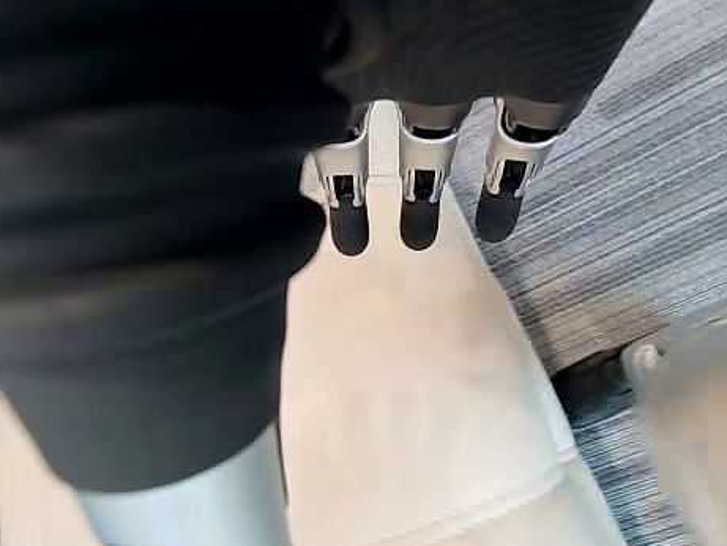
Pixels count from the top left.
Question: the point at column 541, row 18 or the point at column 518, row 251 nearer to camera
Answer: The point at column 541, row 18

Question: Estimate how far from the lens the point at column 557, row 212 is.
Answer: 58.1 cm

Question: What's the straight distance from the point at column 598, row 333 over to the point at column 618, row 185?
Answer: 18.1 cm

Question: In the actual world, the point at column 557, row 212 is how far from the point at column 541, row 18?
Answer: 55.9 cm

